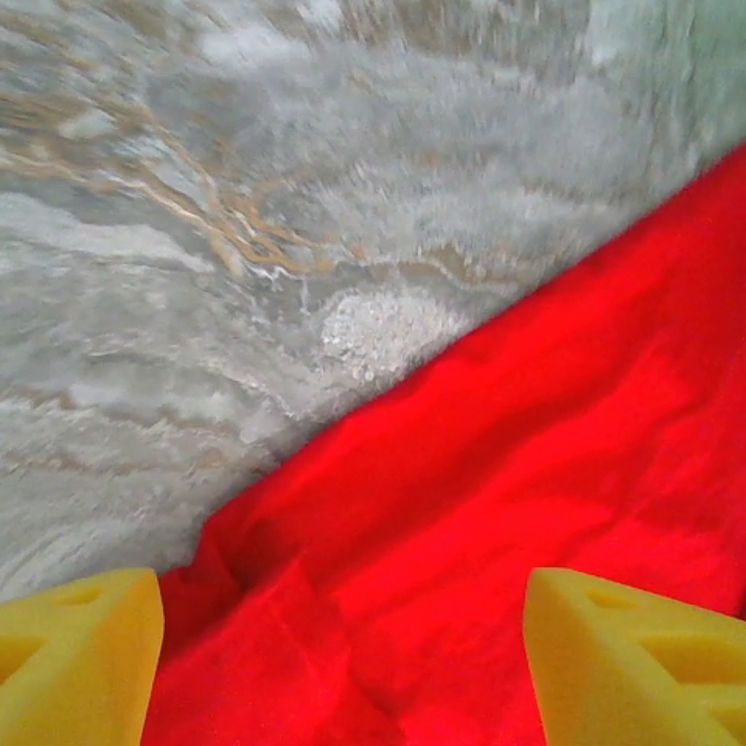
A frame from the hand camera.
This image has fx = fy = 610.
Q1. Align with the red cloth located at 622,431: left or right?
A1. right

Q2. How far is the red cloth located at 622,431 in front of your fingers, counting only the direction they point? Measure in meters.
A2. 0.169

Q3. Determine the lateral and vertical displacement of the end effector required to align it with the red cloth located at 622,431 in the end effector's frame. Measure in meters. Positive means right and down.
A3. (0.127, 0.070)

